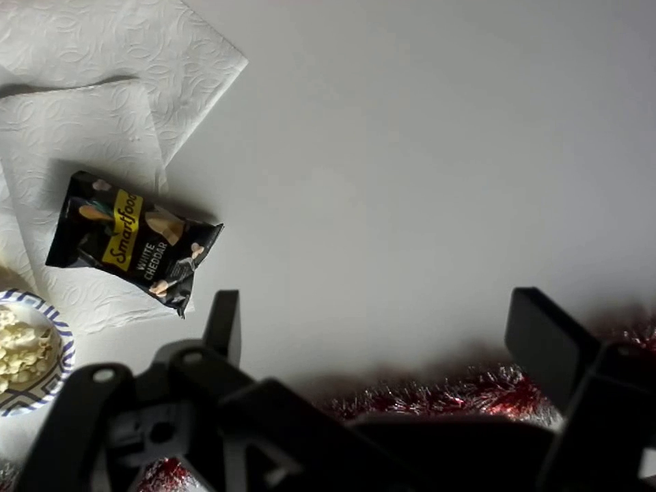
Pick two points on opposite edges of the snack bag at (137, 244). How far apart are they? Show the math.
Real size ≈ 15.9 cm
Edge pixels: (59, 215), (197, 267)
Size in the image = √((197 - 59)² + (267 - 215)²) = 147 px
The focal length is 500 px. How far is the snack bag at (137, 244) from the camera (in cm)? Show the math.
Depth = focal length × real size / size in the image = 500 × 15.9 / 147 = 54.1 cm
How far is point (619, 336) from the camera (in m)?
0.705
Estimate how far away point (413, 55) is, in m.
0.609
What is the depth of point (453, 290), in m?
0.662
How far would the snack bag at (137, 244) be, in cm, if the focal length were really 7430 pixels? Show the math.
Depth = focal length × real size / size in the image = 7430 × 15.9 / 147 = 803.7 cm
